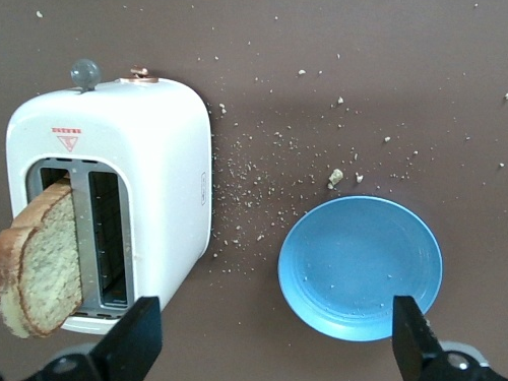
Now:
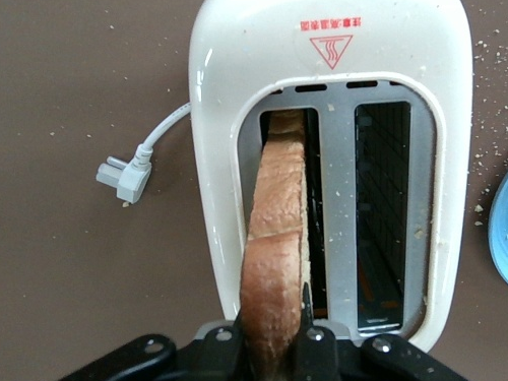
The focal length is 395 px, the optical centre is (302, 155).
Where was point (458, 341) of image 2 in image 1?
[274, 358]
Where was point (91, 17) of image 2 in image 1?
[27, 86]
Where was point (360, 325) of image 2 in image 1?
[105, 301]
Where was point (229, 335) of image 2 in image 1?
on the gripper
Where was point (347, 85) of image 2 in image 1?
[82, 161]
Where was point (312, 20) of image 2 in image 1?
[57, 127]
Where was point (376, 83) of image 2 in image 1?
[96, 162]
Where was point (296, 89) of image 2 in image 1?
[56, 159]
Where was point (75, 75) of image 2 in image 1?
hidden
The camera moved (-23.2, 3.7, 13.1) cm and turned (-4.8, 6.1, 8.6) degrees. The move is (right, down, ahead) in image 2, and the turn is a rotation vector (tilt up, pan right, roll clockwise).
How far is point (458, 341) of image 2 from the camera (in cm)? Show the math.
Match in image 1: (274, 358)
Lens distortion: small
With the camera's turn undone = (274, 358) rotated by (4.8, -6.1, -8.6) degrees = (261, 324)
Parallax in x = 261 - 458 = -197 px
Pixels from centre = 261 - 302 = -41 px
Depth = (focal length * move right - pixels from centre * move ahead) / parallax = (395 * (-23.2) - (-41) * 13.1) / (-197) = (-9164 - (-537.1)) / (-197) = -8626.9 / (-197) = 43.8 cm
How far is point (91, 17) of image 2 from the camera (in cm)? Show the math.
Match in image 1: (27, 86)
Lens distortion: small
With the camera's turn undone = (27, 86) rotated by (4.8, -6.1, -8.6) degrees = (-56, 94)
Parallax in x = -56 - 91 = -147 px
Pixels from centre = -56 - 302 = -358 px
Depth = (focal length * move right - pixels from centre * move ahead) / parallax = (395 * (-23.2) - (-358) * 13.1) / (-147) = (-9164 - (-4689.8)) / (-147) = -4474.2 / (-147) = 30.4 cm
